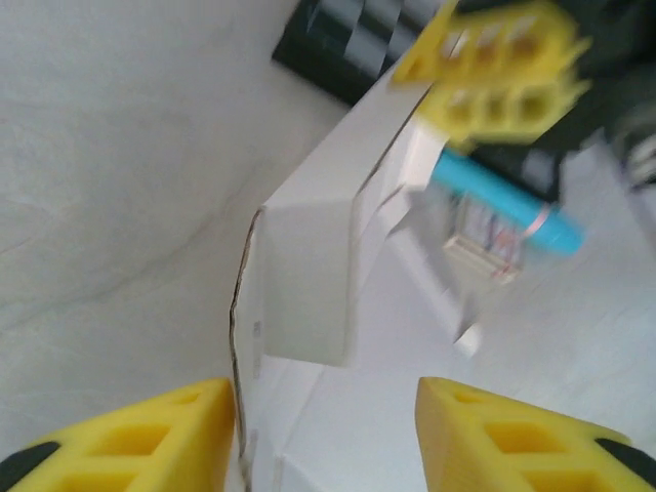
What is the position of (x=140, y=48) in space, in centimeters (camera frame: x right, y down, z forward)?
(-15.2, -16.7, 33.5)

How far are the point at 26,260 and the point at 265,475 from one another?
0.211 metres

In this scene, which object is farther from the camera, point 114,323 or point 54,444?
point 114,323

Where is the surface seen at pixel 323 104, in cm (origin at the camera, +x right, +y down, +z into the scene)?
(0.1, -14.4, 40.4)

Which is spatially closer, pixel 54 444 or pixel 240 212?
pixel 54 444

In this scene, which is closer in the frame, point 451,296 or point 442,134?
point 442,134

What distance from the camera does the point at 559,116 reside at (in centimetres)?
12.1

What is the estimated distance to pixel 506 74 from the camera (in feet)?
0.403

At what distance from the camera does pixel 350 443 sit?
1.003ft

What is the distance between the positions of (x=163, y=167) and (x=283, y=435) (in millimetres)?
220

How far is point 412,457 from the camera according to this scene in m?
0.324

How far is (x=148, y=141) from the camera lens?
0.312 metres

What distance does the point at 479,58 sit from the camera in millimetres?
127

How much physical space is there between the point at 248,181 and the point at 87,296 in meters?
0.149

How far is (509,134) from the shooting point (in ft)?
0.435

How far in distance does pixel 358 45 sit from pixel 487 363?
0.335 meters

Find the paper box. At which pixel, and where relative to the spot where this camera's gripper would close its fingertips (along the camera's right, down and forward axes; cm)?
[308,278], offset (-0.4, -2.8, 0.2)

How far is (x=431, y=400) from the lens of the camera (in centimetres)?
8.2
